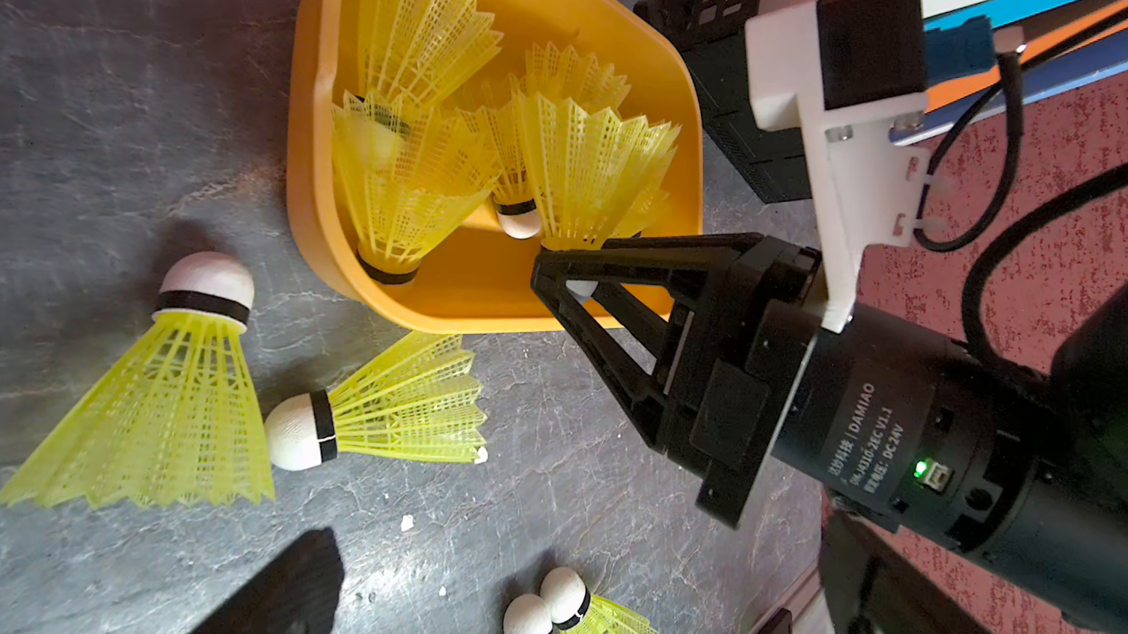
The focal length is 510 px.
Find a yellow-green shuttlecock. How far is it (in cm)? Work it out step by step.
Location: (426, 33)
Opposite edges: (359, 17), (499, 39)
Size in pixels = sqrt((499 - 359)^2 + (39 - 17)^2) = 142 px
Real size ≈ 5.7 cm
Distance = focal length * real size / size in pixels = 510 * 5.7 / 142 = 20.5 cm
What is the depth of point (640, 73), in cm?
32.7
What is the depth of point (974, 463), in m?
0.133
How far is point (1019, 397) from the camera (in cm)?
13.7
